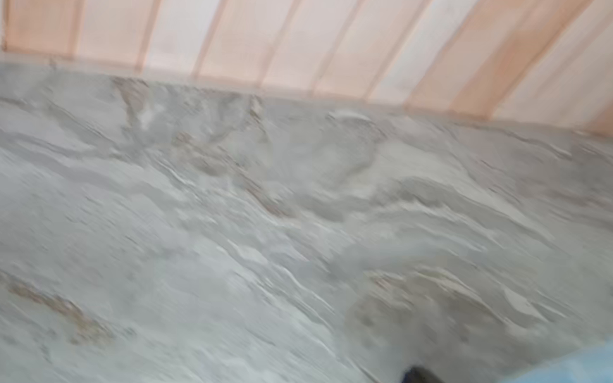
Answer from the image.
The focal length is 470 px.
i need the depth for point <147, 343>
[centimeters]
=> 29.8 centimeters.
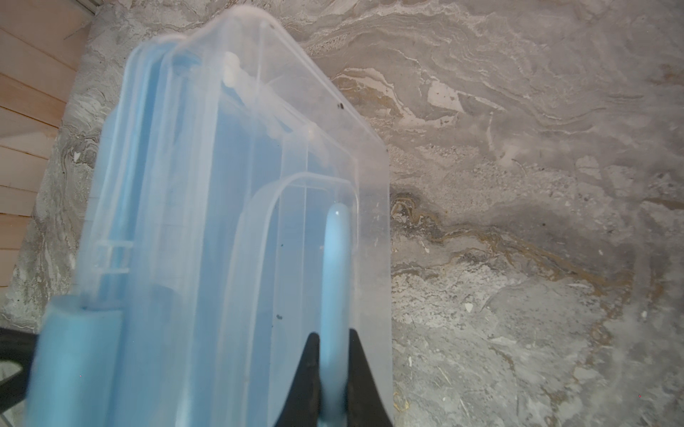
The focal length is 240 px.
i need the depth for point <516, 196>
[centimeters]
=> 17.6 centimeters.
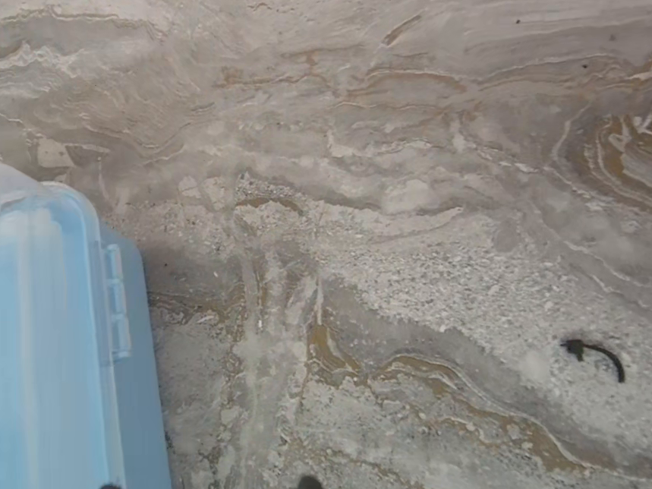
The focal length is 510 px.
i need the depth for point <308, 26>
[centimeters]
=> 31.5 centimeters.
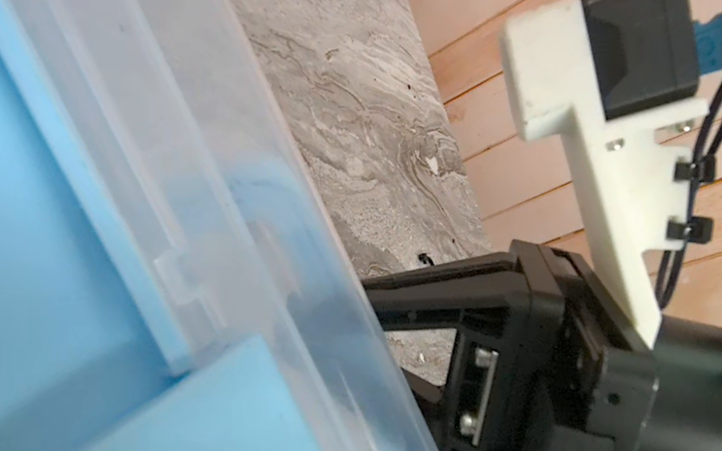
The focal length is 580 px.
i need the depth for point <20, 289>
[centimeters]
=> 10.3 centimeters.
